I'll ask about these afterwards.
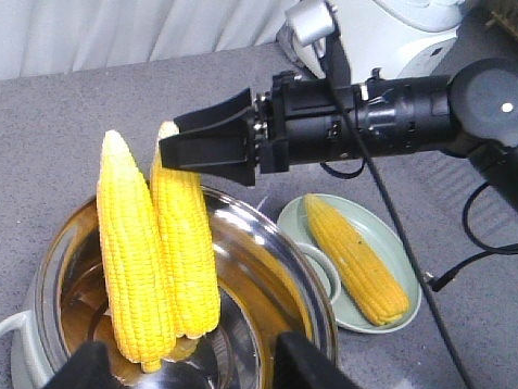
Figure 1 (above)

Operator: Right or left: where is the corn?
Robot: right
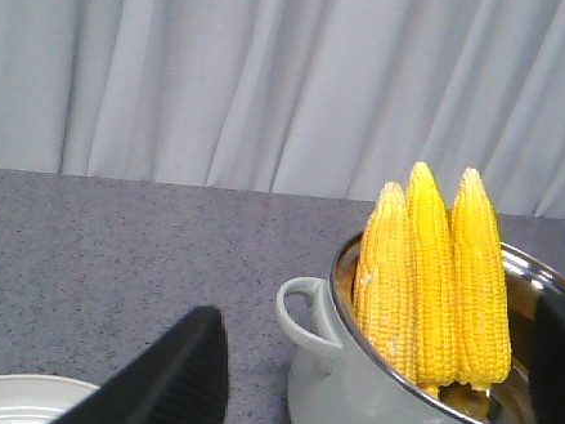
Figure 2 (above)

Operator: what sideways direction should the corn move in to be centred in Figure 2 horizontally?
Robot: left
